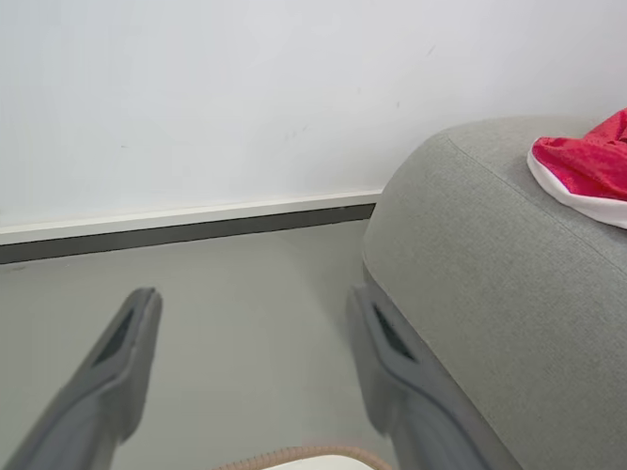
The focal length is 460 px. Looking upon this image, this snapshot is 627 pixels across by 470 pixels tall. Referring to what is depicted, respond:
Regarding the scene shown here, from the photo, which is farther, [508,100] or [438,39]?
[508,100]

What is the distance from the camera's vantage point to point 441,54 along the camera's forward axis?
0.835 meters

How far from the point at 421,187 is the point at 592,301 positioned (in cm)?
23.0

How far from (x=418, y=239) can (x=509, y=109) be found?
21.35 inches

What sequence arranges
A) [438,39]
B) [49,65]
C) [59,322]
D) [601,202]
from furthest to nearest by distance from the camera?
[438,39] → [59,322] → [49,65] → [601,202]

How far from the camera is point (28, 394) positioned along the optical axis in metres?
0.513

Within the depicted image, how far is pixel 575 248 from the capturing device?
1.559 ft

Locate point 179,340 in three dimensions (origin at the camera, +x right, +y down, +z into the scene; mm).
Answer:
(-194, 154, 639)

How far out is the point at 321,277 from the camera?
2.715ft

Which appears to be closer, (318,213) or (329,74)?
(329,74)

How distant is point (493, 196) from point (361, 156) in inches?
15.47

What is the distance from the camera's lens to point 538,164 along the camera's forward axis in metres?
0.516

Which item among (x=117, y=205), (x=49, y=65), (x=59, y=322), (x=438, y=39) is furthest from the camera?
(x=438, y=39)

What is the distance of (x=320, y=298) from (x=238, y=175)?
253 millimetres

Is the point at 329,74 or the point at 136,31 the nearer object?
the point at 136,31

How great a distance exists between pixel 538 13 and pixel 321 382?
74.1 centimetres

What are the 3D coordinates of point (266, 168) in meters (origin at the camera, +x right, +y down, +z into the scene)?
(-0.083, -0.116, 0.808)

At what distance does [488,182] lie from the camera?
21.59 inches

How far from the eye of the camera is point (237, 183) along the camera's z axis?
2.619ft

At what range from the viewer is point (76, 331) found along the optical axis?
1.982ft

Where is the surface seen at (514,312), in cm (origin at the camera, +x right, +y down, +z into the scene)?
(20.5, 8.1, 50.2)

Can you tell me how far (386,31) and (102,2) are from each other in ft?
1.405

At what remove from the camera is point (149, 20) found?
22.59 inches
